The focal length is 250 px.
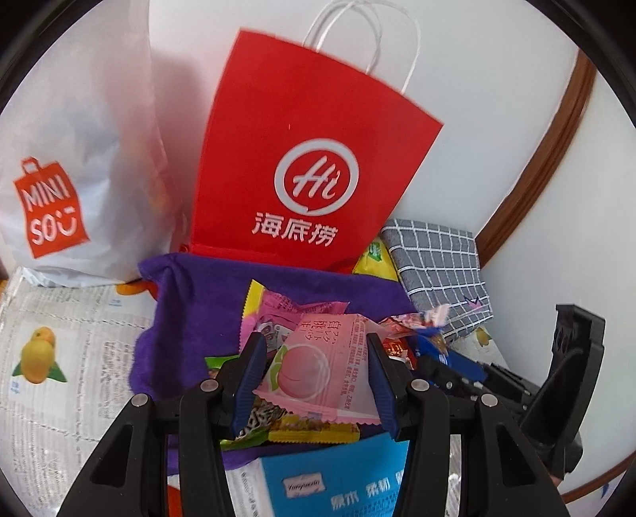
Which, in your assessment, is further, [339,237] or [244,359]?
[339,237]

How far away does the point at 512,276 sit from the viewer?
0.508 m

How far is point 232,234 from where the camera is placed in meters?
0.251

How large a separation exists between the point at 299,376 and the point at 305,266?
0.728ft

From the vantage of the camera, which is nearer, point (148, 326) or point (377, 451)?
point (377, 451)

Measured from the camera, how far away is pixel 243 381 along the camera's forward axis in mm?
83

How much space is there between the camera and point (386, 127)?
19.7 cm

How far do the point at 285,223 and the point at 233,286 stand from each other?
9.4 cm

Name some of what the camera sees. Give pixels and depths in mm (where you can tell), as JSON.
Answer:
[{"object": "fruit-print bench", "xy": [52, 318]}, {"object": "white Miniso bag", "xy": [60, 167]}, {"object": "pink peach candy packet", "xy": [318, 366], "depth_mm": 100}, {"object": "purple cloth", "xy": [191, 310], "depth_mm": 238}, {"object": "red paper bag", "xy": [310, 159], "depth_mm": 208}]

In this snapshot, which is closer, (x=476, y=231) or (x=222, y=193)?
(x=222, y=193)

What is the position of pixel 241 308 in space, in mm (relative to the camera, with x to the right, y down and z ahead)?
(-81, 37, 266)

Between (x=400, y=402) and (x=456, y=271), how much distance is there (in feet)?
1.635

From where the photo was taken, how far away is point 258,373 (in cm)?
10.1

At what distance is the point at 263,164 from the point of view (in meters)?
0.201

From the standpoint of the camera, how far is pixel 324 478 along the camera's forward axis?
121mm

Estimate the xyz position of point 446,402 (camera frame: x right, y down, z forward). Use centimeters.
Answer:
(4.5, 4.2, 6.5)

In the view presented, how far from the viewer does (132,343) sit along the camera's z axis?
182mm

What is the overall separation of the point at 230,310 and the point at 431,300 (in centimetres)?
30.1
